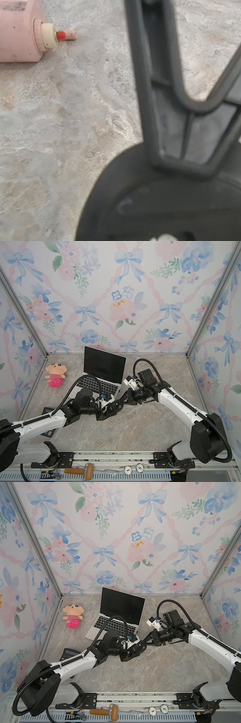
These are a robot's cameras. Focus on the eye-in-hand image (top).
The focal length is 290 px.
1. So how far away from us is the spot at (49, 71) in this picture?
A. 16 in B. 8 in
A. 16 in
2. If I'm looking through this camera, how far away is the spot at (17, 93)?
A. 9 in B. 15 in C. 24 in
B. 15 in
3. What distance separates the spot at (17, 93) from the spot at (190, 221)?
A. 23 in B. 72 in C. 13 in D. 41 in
C. 13 in
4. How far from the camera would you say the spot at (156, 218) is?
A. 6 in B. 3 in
B. 3 in
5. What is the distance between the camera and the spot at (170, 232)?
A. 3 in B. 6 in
A. 3 in
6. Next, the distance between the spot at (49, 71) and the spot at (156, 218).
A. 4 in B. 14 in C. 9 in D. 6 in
B. 14 in
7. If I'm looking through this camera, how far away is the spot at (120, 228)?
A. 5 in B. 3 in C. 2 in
B. 3 in
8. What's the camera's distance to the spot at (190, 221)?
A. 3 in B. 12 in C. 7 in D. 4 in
A. 3 in
